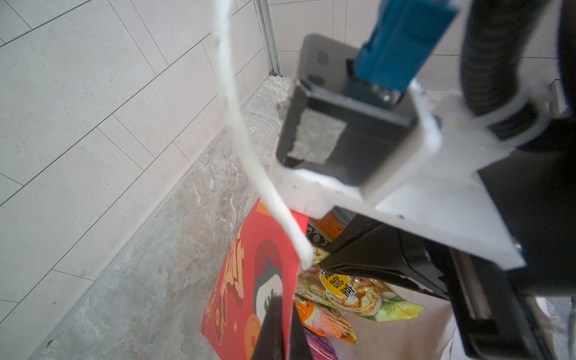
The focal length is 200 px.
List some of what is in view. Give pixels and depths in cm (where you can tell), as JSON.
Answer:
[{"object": "paper bag", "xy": [249, 280], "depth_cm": 11.7}, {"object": "snacks", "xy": [352, 292]}]

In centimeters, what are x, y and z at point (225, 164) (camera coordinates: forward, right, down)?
(52.9, -14.2, -6.2)

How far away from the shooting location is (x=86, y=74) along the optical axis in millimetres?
358

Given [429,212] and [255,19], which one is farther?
[255,19]

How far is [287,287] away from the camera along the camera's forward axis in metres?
0.081

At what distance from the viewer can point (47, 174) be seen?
355mm

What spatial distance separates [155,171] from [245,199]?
252 mm

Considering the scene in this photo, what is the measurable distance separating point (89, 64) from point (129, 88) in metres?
0.066

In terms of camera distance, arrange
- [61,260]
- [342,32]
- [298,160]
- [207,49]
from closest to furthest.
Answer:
[298,160], [61,260], [207,49], [342,32]

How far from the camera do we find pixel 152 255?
0.427 m

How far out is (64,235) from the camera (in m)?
0.400

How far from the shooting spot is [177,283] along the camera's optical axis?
0.382 meters

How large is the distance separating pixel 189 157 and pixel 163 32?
27.1 centimetres

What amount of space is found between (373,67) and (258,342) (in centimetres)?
8.0

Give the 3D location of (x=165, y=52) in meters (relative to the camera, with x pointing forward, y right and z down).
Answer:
(0.452, -0.255, -0.288)

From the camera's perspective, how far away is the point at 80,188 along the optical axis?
0.399 metres

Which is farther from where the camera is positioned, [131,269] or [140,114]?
[140,114]

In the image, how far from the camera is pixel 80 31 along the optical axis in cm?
33.7
